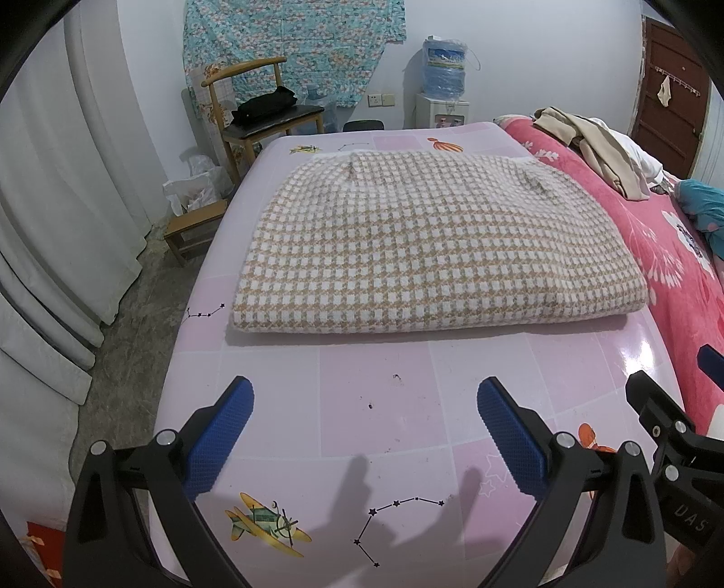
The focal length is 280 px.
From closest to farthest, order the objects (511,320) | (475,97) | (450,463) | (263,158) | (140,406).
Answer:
(450,463) → (511,320) → (263,158) → (140,406) → (475,97)

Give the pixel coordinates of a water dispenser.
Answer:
(441, 91)

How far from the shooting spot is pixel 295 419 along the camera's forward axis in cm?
19.4

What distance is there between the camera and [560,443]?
2.32 inches

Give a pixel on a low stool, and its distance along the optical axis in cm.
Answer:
[194,216], 94.8 cm

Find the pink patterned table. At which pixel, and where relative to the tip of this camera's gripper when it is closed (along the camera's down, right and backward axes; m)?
[375,398], offset (0.036, 0.010, -0.069)

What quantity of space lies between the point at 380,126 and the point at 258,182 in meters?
1.258

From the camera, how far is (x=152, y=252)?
1.133 m

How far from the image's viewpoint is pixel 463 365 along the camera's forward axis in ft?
0.710

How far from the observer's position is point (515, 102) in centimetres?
126.0

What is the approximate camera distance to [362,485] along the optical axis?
16.1 centimetres

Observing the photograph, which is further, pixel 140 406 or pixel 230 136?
pixel 230 136

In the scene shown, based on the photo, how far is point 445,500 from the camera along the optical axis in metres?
0.150

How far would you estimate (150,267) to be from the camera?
1.064 meters

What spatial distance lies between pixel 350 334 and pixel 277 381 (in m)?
0.074

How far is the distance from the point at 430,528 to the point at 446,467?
0.048 meters

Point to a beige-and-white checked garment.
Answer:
[434, 244]

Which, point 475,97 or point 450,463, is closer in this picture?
point 450,463

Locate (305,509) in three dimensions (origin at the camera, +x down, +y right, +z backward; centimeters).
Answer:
(14.3, -3.9, -15.2)

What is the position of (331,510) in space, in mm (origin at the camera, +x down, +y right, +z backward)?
(140, -20, -150)

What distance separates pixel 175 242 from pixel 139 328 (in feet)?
1.293

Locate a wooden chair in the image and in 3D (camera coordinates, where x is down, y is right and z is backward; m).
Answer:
(285, 119), at (-0.753, -0.311, -0.920)
